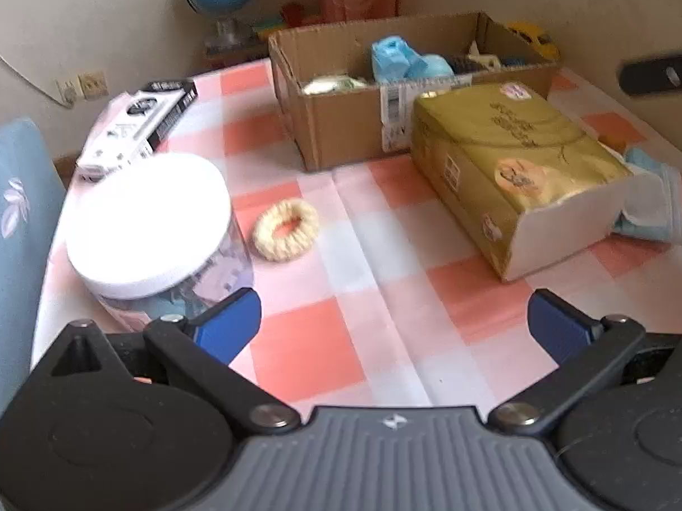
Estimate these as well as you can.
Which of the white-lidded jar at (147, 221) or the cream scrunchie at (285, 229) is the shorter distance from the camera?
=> The white-lidded jar.
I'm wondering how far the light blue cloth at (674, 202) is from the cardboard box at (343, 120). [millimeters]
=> 250 millimeters.
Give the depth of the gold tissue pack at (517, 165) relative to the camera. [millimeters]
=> 232 millimeters.
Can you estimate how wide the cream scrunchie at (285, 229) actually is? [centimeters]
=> 5 centimeters.
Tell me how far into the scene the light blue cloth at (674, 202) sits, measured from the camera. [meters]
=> 0.26 meters.
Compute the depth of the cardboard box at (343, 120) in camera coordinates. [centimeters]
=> 30 centimeters.
